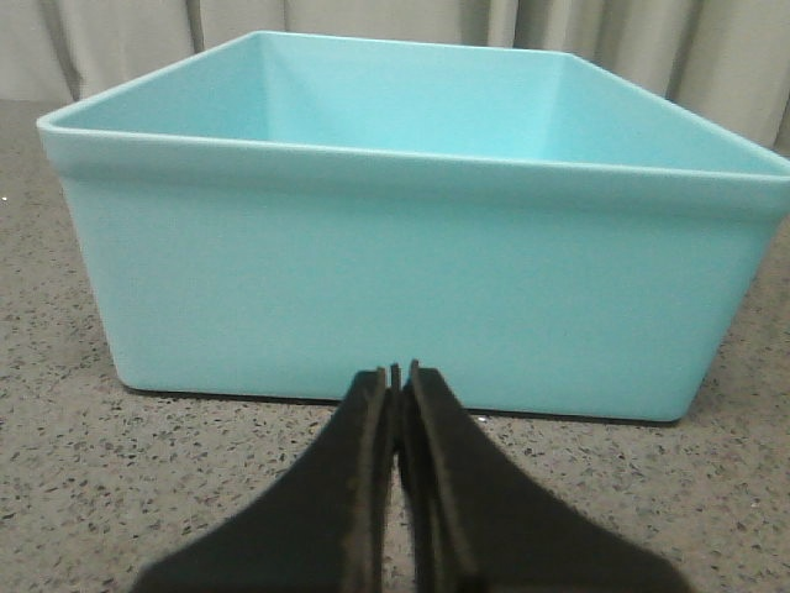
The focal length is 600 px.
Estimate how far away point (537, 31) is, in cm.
65.3
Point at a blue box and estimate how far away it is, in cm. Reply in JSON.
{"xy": [407, 285], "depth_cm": 20.2}
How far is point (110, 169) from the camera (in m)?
0.182
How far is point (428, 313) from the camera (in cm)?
20.7
